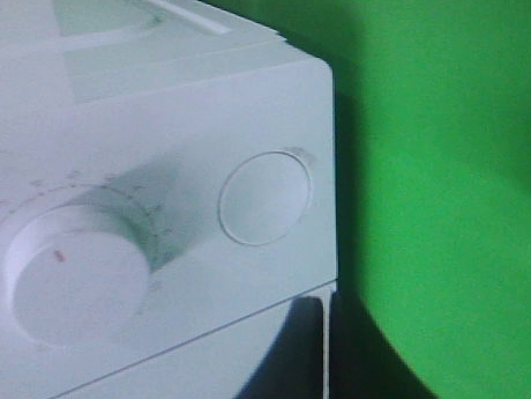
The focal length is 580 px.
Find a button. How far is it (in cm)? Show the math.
Position in the image: (264, 198)
Opposite edges: (232, 237), (295, 159)
Size in pixels = √((295 - 232)² + (237 - 159)²) = 100 px
Physical size ≈ 3.3 cm
Depth = focal length · physical size / size in pixels = 580 · 3.3 / 100 = 19.1 cm
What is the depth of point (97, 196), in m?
0.164
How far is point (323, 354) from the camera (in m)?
0.102
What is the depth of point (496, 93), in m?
0.151
